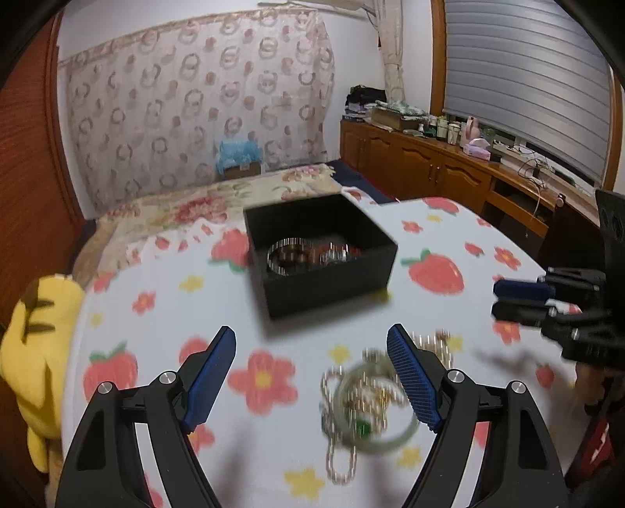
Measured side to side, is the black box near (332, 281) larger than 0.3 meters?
No
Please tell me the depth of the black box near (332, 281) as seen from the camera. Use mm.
210
